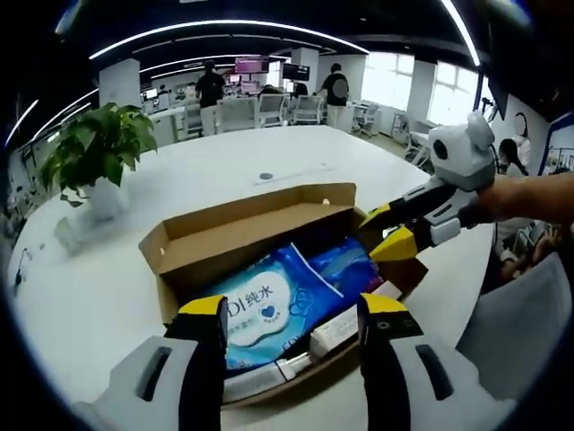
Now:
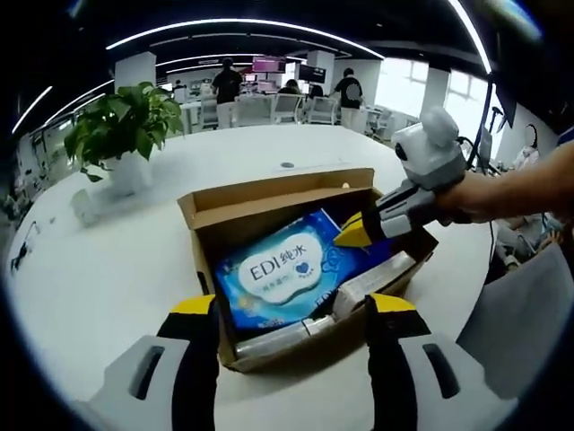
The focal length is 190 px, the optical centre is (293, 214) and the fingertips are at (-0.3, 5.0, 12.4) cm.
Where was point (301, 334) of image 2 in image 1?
[275, 374]
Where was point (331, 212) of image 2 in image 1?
[301, 246]
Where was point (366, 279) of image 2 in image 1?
[341, 321]
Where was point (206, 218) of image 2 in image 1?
[172, 259]
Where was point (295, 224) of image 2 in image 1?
[262, 262]
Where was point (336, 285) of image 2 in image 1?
[304, 332]
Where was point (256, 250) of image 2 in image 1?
[221, 289]
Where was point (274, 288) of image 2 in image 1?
[240, 331]
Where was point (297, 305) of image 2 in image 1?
[264, 348]
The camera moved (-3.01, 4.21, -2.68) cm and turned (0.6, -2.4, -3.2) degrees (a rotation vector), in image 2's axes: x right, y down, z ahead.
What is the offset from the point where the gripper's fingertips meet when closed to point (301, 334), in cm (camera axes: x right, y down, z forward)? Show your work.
Same point in image 1: (275, 374)
Lens distortion: too large to triangulate
Depth: about 17.3 cm
Right of the camera: about 0.8 cm
Down from the camera: about 12.7 cm
From the fingertips = (right, down, depth) - fingertips = (0.8, 12.7, 17.3) - (-0.3, 5.0, 12.4) = (1.1, 7.7, 4.9) cm
Is that point where the fingertips would close? no
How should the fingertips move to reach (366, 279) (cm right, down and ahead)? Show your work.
Same point in image 1: (341, 321)
Lens distortion: too large to triangulate
Depth: about 19.2 cm
Right of the camera: about 8.1 cm
Down from the camera: about 7.3 cm
From the fingertips = (right, down, depth) - fingertips = (8.1, 7.3, 19.2) - (-0.3, 5.0, 12.4) = (8.4, 2.3, 6.8) cm
Is that point where the fingertips would close? no
